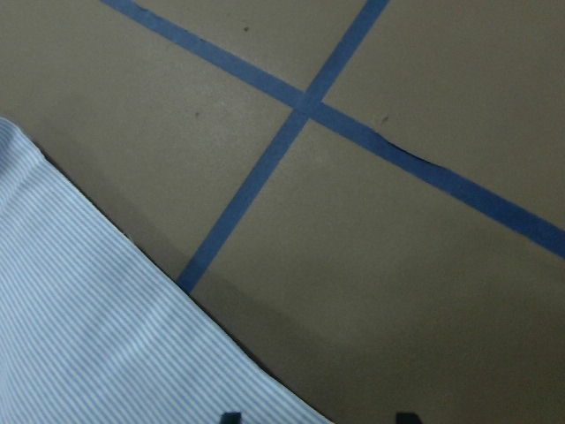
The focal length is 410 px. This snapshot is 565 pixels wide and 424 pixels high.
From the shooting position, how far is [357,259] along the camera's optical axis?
0.595 feet

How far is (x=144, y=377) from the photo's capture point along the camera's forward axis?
0.615 ft

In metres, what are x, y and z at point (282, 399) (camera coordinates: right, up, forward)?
(0.000, -0.078, 0.169)

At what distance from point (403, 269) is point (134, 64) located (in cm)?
19.3

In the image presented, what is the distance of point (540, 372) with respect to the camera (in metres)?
0.15

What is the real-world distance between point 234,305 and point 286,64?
125 millimetres

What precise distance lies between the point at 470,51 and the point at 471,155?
2.00 inches

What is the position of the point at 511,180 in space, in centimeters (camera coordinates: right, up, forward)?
(9.5, 1.3, 17.0)

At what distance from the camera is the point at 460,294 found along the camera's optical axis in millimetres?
166

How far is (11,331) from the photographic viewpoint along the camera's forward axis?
8.47 inches

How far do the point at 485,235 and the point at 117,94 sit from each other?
212mm

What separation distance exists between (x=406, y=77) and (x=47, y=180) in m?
0.20

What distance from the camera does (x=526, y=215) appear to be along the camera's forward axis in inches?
6.52

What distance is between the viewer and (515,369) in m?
0.15

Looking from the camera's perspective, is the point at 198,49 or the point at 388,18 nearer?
the point at 388,18

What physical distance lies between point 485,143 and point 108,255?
0.19m

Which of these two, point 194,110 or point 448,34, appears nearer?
point 448,34

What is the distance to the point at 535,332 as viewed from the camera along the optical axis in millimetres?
156

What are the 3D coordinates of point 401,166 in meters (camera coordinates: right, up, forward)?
(0.053, 0.020, 0.185)

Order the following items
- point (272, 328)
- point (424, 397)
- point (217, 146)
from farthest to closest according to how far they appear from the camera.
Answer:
point (217, 146) → point (272, 328) → point (424, 397)

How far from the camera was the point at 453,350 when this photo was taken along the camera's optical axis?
0.533ft

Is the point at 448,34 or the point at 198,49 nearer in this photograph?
the point at 448,34

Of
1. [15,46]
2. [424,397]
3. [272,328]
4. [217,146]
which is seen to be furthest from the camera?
[15,46]
